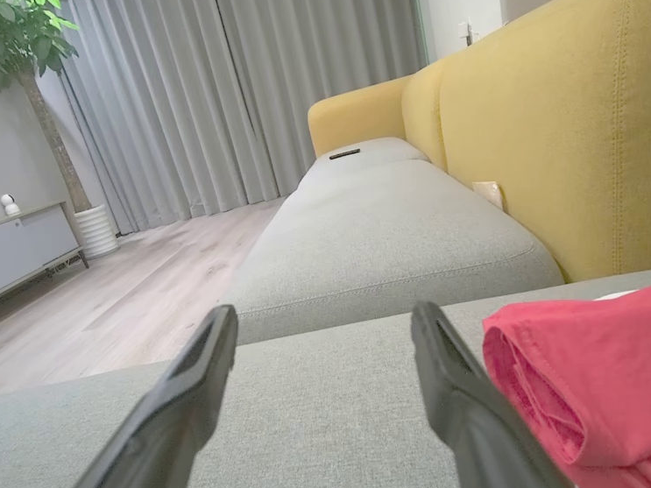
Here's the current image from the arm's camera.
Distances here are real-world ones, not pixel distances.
The straight-line distance between pixel <437, 271> and pixel <284, 370> is 335 millimeters.
Pixel <343, 33> appears at a camera distance of 3544 millimeters.
Depth-wise, pixel <223, 83> exceeds pixel <117, 472> by 3625 millimeters.
From the lens, pixel <284, 370> is about 385 millimeters away.
Comparing pixel <437, 271> and pixel <227, 448>, the more distant object is pixel <437, 271>.
The depth of pixel <248, 434> is 303 millimeters.
From pixel <227, 448> to pixel <343, 33> it is 3717 millimeters.
Pixel <117, 472> and pixel <248, 434> sit about 263 millimeters from each other.
